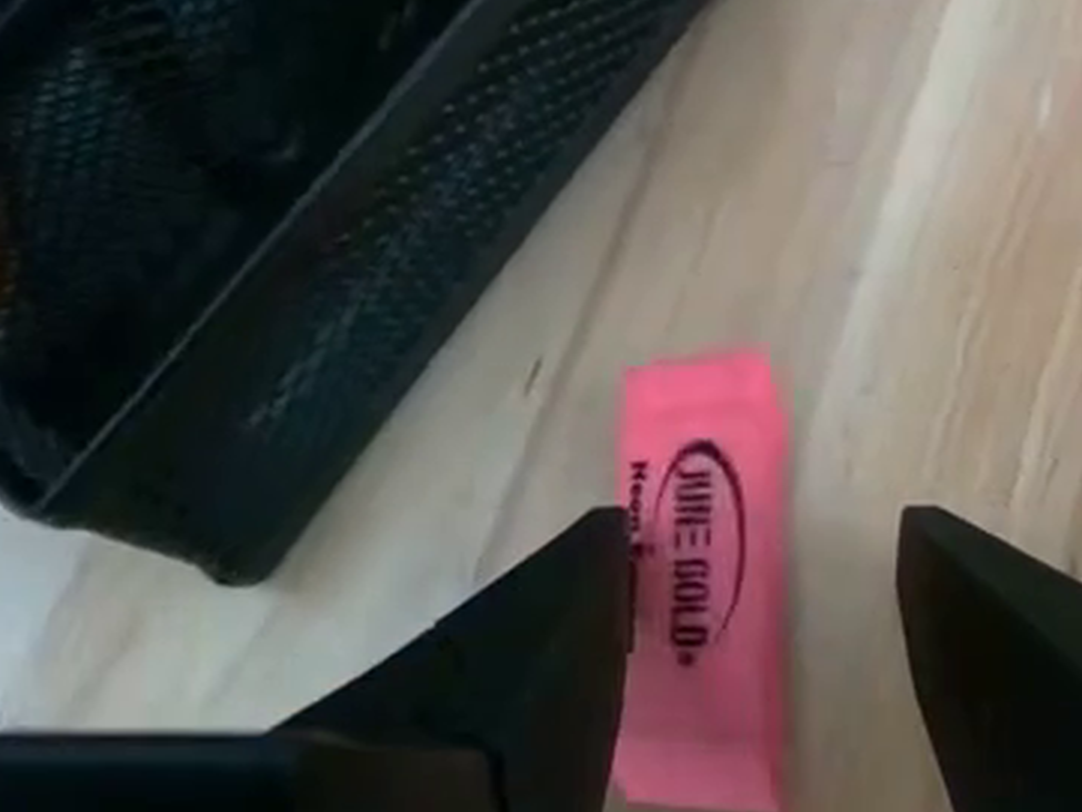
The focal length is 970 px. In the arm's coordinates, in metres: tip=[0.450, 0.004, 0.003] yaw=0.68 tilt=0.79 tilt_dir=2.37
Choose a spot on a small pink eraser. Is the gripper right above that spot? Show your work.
Small pink eraser: pixel (705, 573)
Where the gripper would land: (771, 555)
Gap right in the picture: about -0.008 m
Gap up in the picture: about -0.002 m
Picture right, in the arm's axes = (cos(yaw), sin(yaw)) = (cos(0.68), sin(0.68)) = (0.778, 0.629)
Picture up, in the arm's axes = (-sin(yaw), cos(yaw)) = (-0.629, 0.778)
Move = gap right * picture right + gap up * picture up = -0.008 * (0.778, 0.629) + (-0.002) * (-0.629, 0.778) = (-0.005, -0.007) m
Goal = tip + move = (0.450, 0.004) + (-0.005, -0.007) = (0.445, -0.003) m
Distance to move = sqrt((-0.005)^2 + (-0.007)^2) = 0.009 m
Lined up (within 0.02 m)? 0.009 < 0.02, so yes
